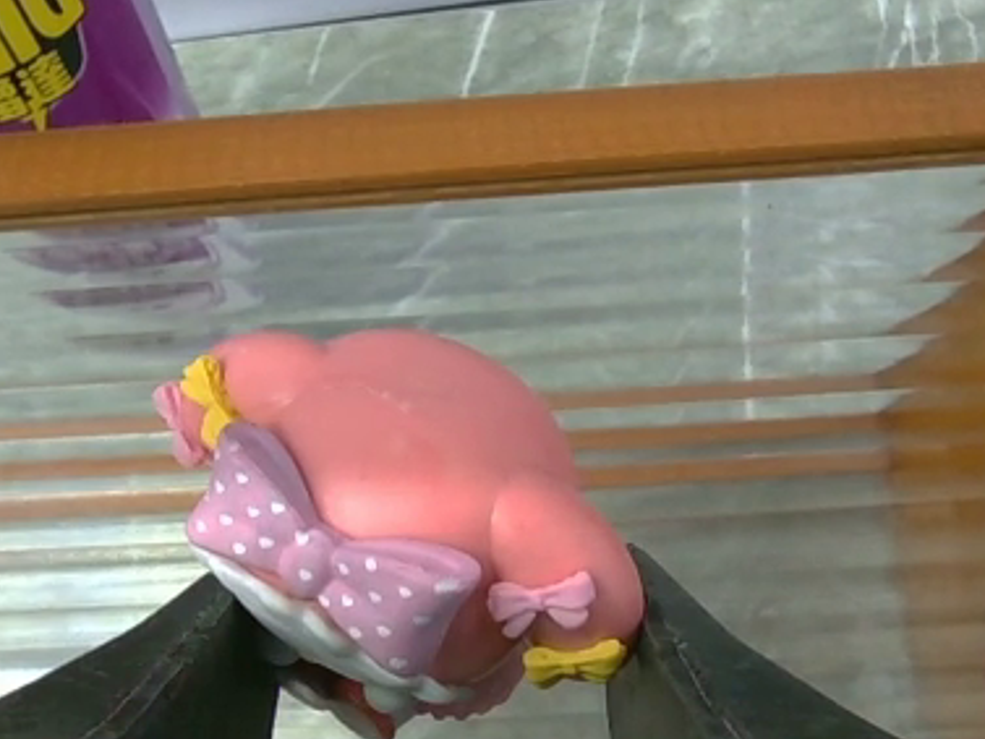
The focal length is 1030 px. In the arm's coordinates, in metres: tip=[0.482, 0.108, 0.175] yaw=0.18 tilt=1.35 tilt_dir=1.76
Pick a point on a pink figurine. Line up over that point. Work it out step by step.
Pink figurine: pixel (393, 513)
Where the gripper would land: (444, 570)
Gap right in the image ≈ -0.001 m
Gap up in the image ≈ -0.006 m (as if seen from straight overhead; perspective puts the point's pixel above the landing spot)
Image right, in the arm's axes = (cos(yaw), sin(yaw)) = (cos(0.18), sin(0.18)) = (0.984, 0.179)
Image up, in the arm's axes = (-sin(yaw), cos(yaw)) = (-0.179, 0.984)
Move = gap right · image right + gap up · image up = -0.001 · (0.984, 0.179) + (-0.006) · (-0.179, 0.984) = (0.000, -0.006) m
New position = tip + move = (0.482, 0.108) + (0.000, -0.006) = (0.482, 0.102) m
Distance to move = √(0.000² + (-0.006)²) = 0.006 m
Lined up to begin with (within 0.02 m)? 0.006 < 0.02, so yes
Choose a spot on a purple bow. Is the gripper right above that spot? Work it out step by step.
Purple bow: pixel (393, 594)
Where the gripper would land: (444, 570)
Gap right in the image ≈ -0.001 m
Gap up in the image ≈ -0.016 m
Image right, in the arm's axes = (cos(yaw), sin(yaw)) = (cos(0.18), sin(0.18)) = (0.984, 0.179)
Image up, in the arm's axes = (-sin(yaw), cos(yaw)) = (-0.179, 0.984)
Move = gap right · image right + gap up · image up = -0.001 · (0.984, 0.179) + (-0.016) · (-0.179, 0.984) = (0.002, -0.016) m
New position = tip + move = (0.482, 0.108) + (0.002, -0.016) = (0.484, 0.092) m
Distance to move = √(0.002² + (-0.016)²) = 0.016 m
Lined up (within 0.02 m)? 0.016 < 0.02, so yes
